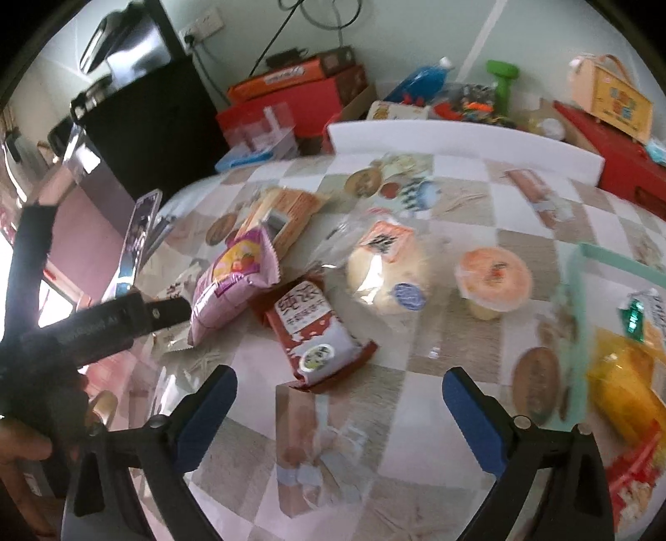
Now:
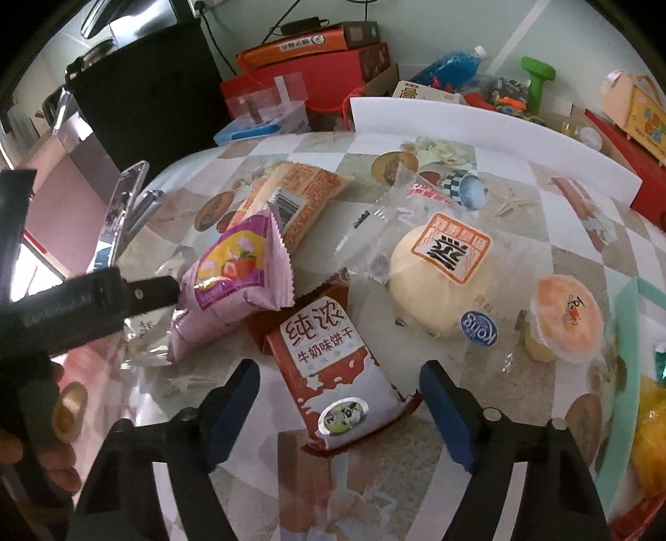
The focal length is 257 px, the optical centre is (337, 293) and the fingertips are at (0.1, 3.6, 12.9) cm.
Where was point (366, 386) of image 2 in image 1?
[332, 336]
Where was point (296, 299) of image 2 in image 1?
[285, 283]
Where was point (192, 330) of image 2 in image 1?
[210, 315]
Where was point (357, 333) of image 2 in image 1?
[327, 302]
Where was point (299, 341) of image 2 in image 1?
[287, 311]
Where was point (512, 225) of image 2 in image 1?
[459, 216]
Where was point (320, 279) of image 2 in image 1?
[302, 271]
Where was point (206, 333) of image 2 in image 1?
[220, 317]
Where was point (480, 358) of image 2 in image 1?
[426, 321]
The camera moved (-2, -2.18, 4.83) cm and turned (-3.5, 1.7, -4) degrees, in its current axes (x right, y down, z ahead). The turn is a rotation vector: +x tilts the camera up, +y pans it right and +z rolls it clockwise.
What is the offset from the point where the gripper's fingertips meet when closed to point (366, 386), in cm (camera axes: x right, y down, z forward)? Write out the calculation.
Match in image 1: (332, 336)
Lens distortion: small
Corrected for the turn = (332, 336) rotated by (3.5, -1.7, 4) degrees = (322, 319)
Disparity in y = 319 - 386 = -67 px
Pixels from centre = 319 - 293 = 26 px
Depth = (focal length · move down - pixels from centre · move ahead) / disparity = (257 · (-2.18) - 26 · 4.83) / (-67) = (-560.26 - 125.58) / (-67) = -685.84 / (-67) = 10.2 cm
Right of the camera ≈ 1.2 cm
Down from the camera ≈ 3.9 cm
From the fingertips = (right, down, depth) - fingertips = (1.2, 3.9, 10.2) - (0.1, 3.6, 12.9) = (1.1, 0.3, -2.7) cm
Between the fingers? maybe
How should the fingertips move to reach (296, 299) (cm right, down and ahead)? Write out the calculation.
Match in image 1: (285, 283)
Lens distortion: small
Corrected for the turn = (285, 283) rotated by (3.5, -1.7, 4) degrees = (278, 263)
Disparity in y = 263 - 299 = -36 px
Pixels from centre = 263 - 293 = -30 px
Depth = (focal length · move down - pixels from centre · move ahead) / disparity = (257 · (-2.18) - (-30) · 4.83) / (-36) = (-560.26 - (-144.9)) / (-36) = -415.36 / (-36) = 11.5 cm
Right of the camera = (x - centre x) · depth / focal length = (296 - 337) · 11.5 / 257 = -1.8 cm
Down from the camera = (y - centre y) · depth / focal length = (299 - 293) · 11.5 / 257 = 0.3 cm
From the fingertips = (right, down, depth) - fingertips = (-1.8, 0.3, 11.5) - (0.1, 3.6, 12.9) = (-1.9, -3.3, -1.4) cm
Between the fingers? no
